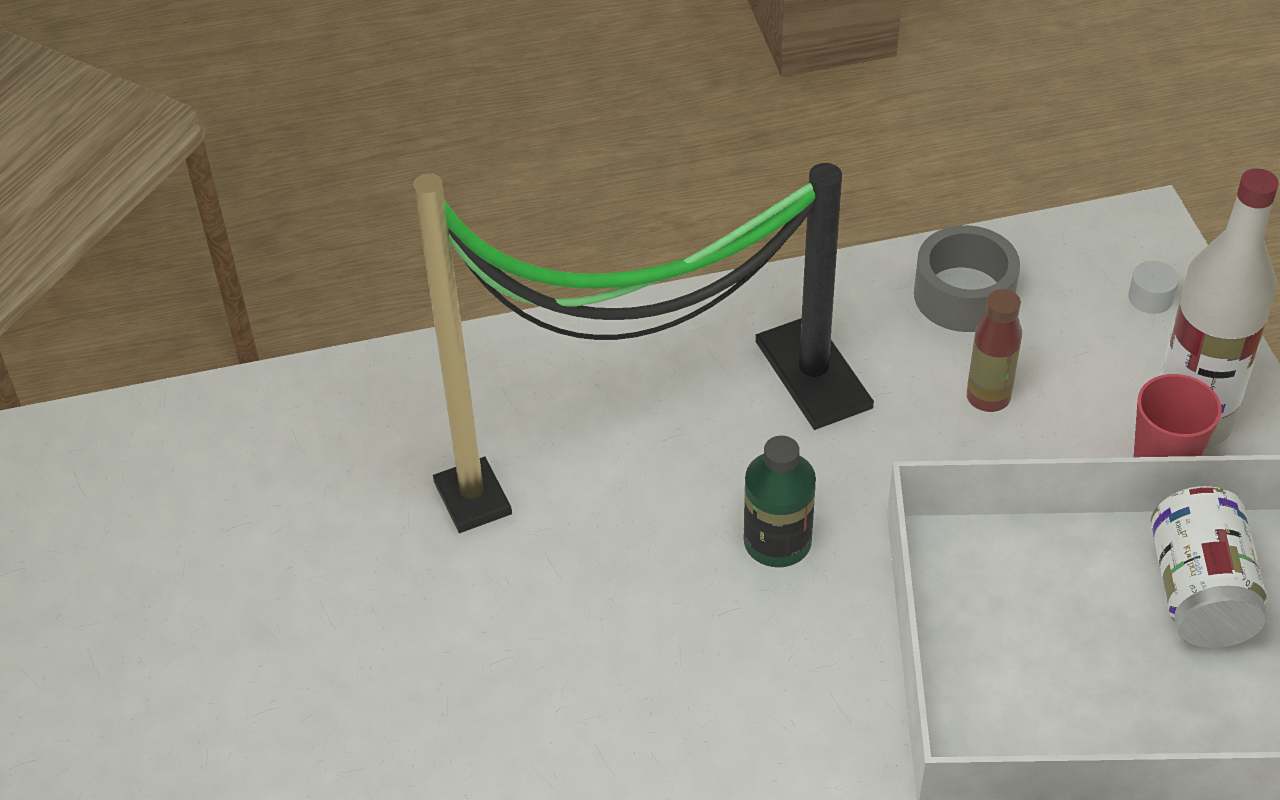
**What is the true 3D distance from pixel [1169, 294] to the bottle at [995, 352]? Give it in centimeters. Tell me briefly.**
Straight-line distance, pixel [1169, 294] to the bottle at [995, 352]: 23 cm.

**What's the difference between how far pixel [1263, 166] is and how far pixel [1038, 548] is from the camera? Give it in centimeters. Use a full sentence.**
The difference in camera distance, pixel [1263, 166] minus pixel [1038, 548], is 125 cm.

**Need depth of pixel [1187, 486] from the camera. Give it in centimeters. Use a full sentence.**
Seen from the camera, pixel [1187, 486] lies at a depth of 179 cm.

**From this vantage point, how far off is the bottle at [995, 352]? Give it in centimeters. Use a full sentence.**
From where the picture was taken, the bottle at [995, 352] is about 184 cm away.

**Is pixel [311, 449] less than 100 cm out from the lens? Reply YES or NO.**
NO

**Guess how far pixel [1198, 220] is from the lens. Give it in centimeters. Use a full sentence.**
The range from the camera to pixel [1198, 220] is 297 cm.

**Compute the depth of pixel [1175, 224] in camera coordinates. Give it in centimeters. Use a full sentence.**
The depth of pixel [1175, 224] is 206 cm.

